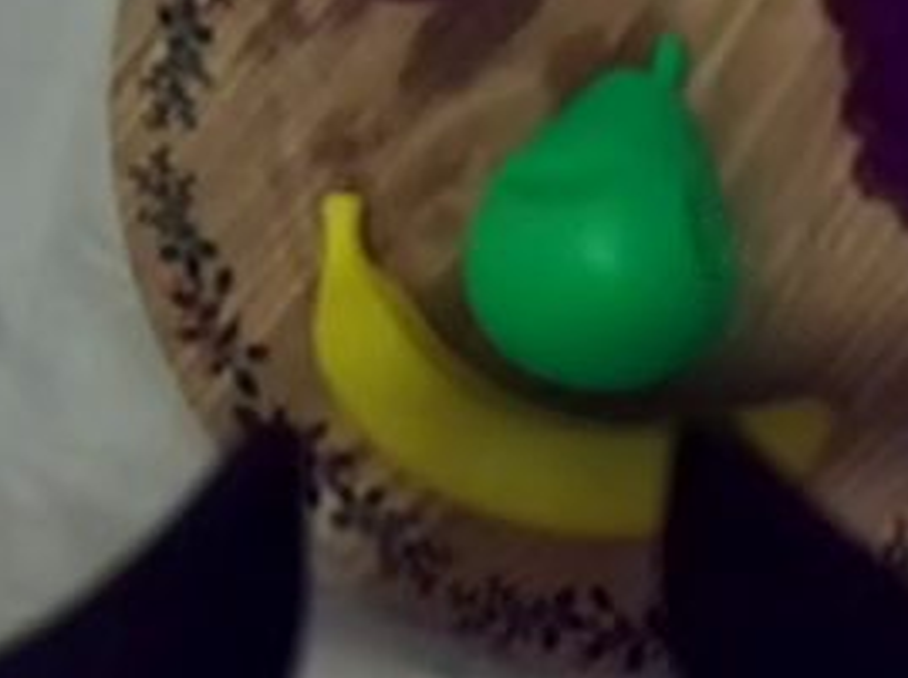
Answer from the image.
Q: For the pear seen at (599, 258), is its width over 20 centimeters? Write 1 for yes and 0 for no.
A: 0
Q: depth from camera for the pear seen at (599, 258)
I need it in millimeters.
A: 311 millimeters, roughly.
